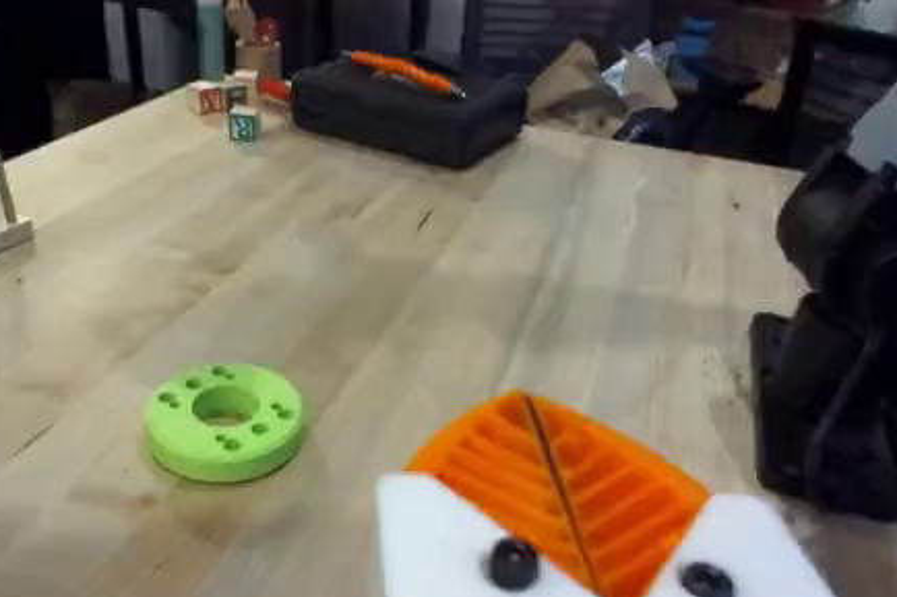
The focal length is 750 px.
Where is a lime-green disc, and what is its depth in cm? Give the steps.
Pixel: (224, 426)
Endpoints: (145, 423), (302, 423)
Span in pixels = 302 − 145 = 157 px
Real span ≈ 8.5 cm
Distance from the camera = focal length × real span / span in pixels = 750 × 8.5 / 157 = 40.6 cm
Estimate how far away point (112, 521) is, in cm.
37.5
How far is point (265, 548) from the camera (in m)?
0.366
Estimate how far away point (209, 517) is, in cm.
38.0
